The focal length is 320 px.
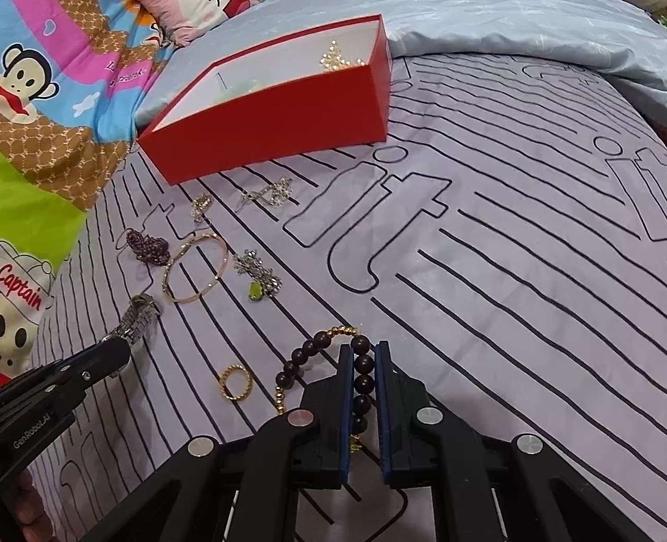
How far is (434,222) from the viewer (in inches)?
7.06

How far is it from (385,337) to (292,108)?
0.565 ft

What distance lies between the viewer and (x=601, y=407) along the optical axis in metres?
0.098

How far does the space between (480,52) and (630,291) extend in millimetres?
315

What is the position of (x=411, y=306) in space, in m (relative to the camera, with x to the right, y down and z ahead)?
(0.039, 0.018, 0.158)

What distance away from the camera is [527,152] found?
0.186 metres

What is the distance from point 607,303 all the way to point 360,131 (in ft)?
0.657

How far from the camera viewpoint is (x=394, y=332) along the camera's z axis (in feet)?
0.503

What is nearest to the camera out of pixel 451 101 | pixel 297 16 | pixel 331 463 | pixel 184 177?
pixel 331 463

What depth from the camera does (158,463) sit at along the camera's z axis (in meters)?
0.149

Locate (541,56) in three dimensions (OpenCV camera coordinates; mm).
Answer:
(236, -256, 257)

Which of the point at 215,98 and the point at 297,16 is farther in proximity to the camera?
the point at 297,16

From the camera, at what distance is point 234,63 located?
0.345 metres

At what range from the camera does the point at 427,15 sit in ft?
1.044

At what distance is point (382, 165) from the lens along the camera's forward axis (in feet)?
0.706

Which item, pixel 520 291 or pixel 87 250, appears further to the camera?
pixel 87 250

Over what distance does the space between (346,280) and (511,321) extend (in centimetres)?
9.0
